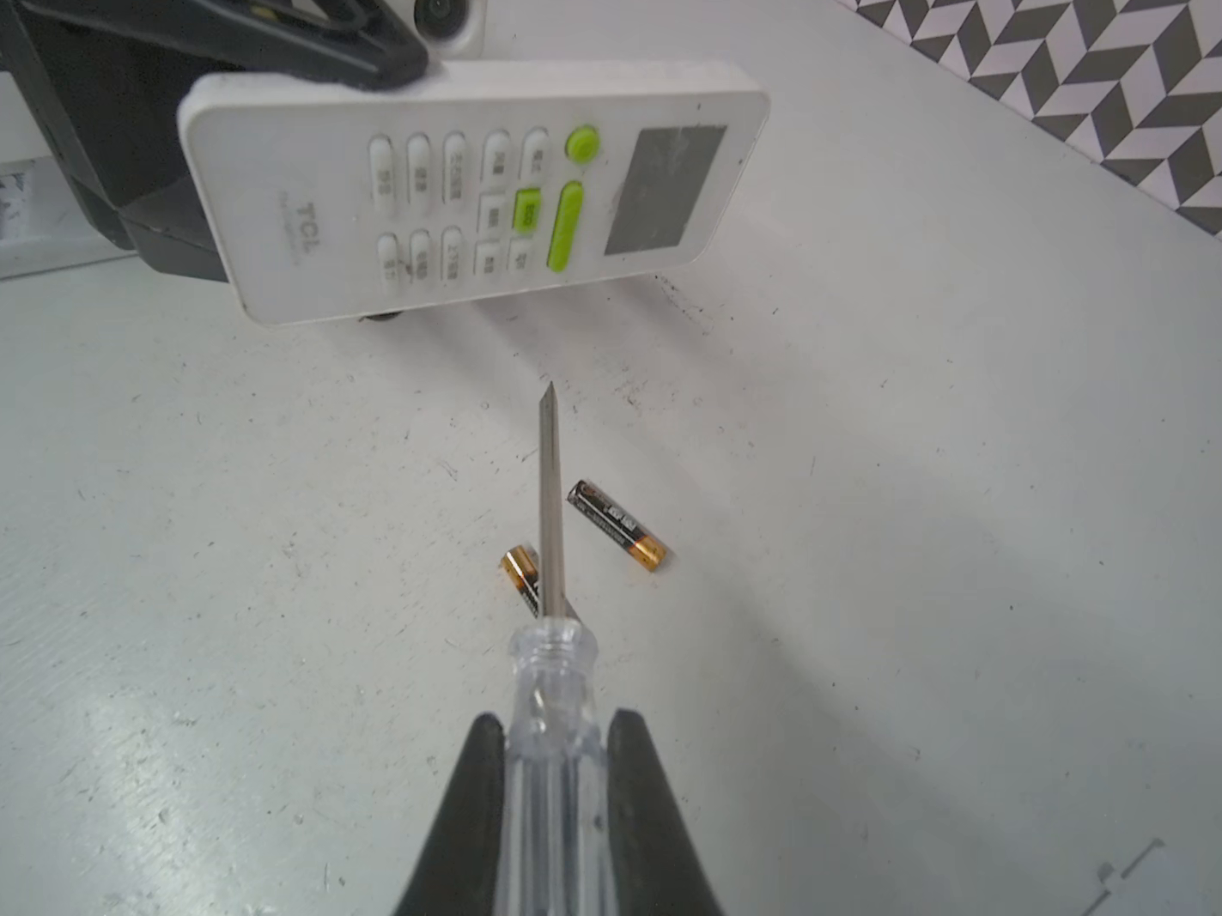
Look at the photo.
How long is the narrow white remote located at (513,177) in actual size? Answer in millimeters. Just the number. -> 113
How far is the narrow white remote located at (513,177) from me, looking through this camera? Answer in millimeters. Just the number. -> 119
